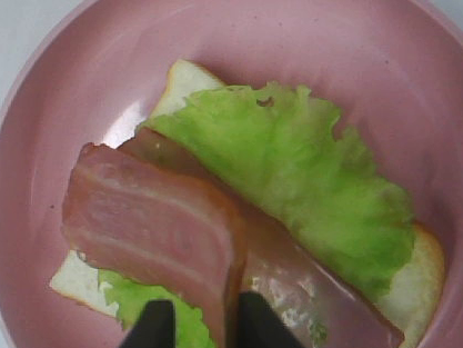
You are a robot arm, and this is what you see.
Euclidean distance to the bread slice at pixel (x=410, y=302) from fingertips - 115 mm
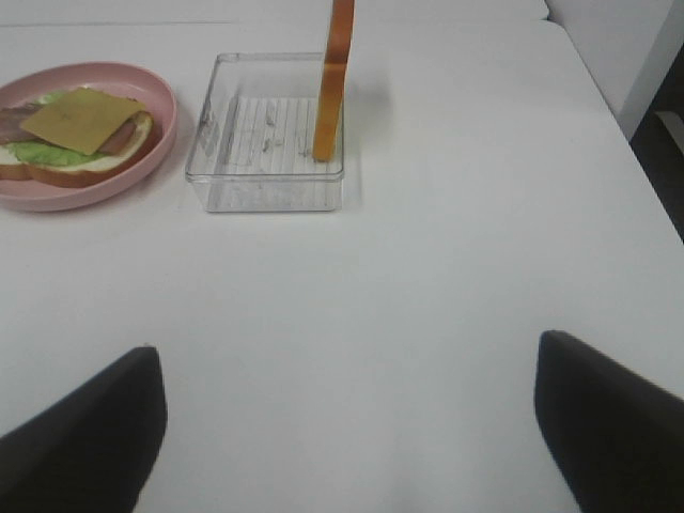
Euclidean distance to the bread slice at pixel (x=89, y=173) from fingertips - 432 mm
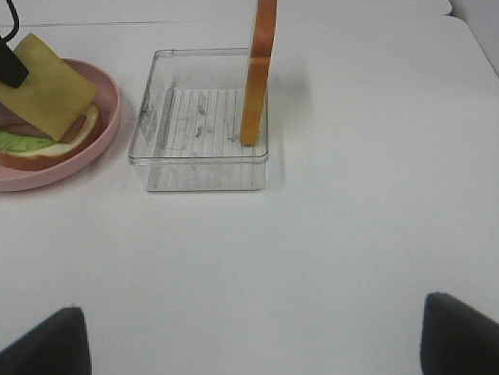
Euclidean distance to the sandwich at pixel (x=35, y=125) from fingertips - 440 mm
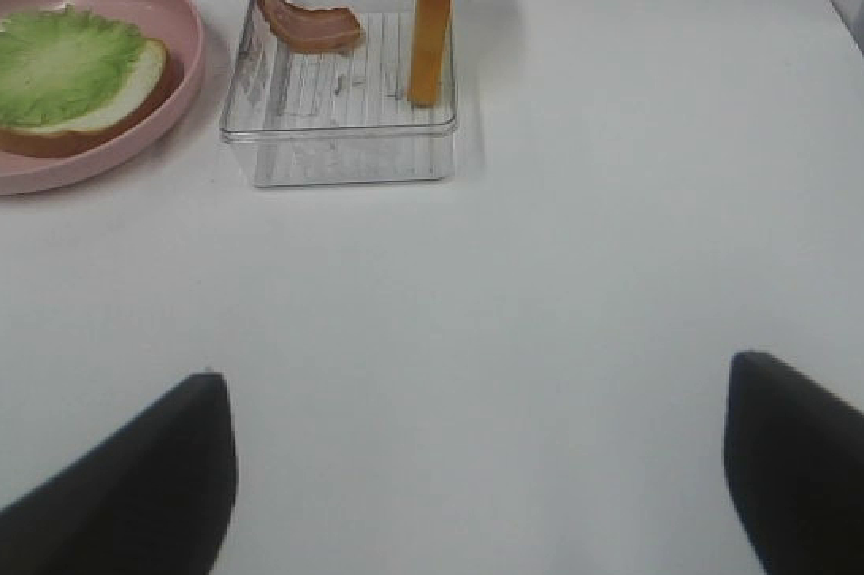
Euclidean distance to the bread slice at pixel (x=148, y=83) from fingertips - 442 mm
